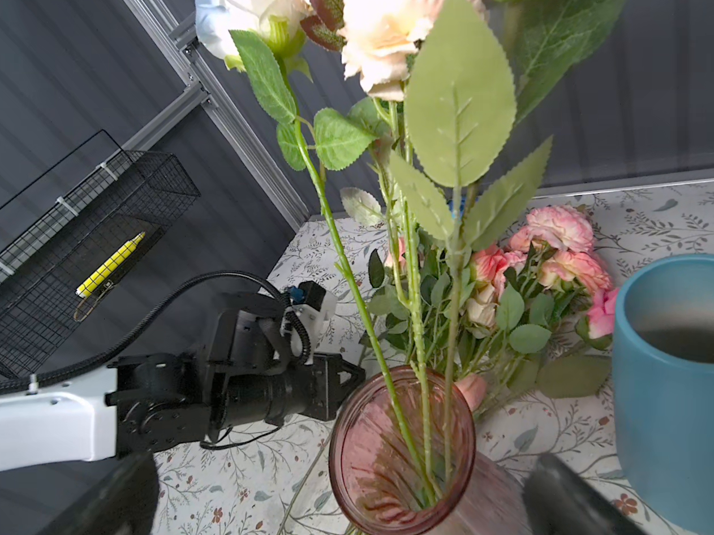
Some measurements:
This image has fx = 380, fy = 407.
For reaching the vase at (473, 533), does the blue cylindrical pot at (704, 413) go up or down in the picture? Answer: Down.
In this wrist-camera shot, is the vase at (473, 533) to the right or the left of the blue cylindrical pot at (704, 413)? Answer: Left.
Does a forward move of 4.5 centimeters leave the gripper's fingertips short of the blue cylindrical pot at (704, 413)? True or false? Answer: True.
